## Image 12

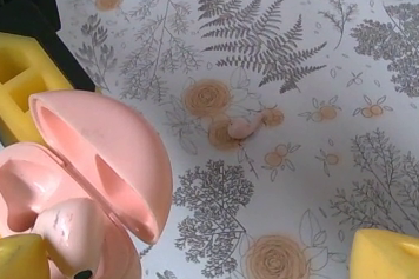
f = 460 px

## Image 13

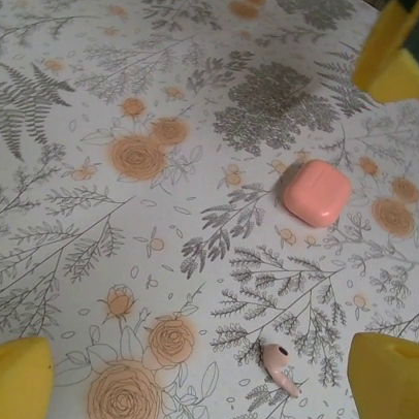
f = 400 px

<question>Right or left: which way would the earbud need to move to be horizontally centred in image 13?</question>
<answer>left</answer>
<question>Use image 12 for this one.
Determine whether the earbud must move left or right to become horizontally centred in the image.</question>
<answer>right</answer>
